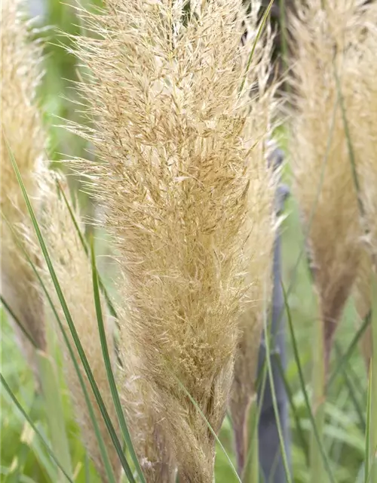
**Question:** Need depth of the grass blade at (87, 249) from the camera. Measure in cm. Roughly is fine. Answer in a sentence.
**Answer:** From where the picture was taken, the grass blade at (87, 249) is about 88 cm away.

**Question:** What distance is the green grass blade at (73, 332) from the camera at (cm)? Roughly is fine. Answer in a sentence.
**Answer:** From the lens, the green grass blade at (73, 332) is about 73 cm away.

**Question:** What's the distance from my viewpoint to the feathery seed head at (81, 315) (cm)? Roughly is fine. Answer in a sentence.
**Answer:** The camera sees the feathery seed head at (81, 315) at a depth of 85 cm.

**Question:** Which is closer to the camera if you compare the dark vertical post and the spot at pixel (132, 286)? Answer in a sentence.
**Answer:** In the comparison between the dark vertical post and the spot at pixel (132, 286), the closer to the camera is the spot at pixel (132, 286).

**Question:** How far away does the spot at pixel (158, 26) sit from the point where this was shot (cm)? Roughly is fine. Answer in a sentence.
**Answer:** The spot at pixel (158, 26) lies at roughly 66 cm from the camera.

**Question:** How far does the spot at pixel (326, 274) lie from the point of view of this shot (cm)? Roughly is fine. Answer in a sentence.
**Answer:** The spot at pixel (326, 274) lies at roughly 98 cm from the camera.

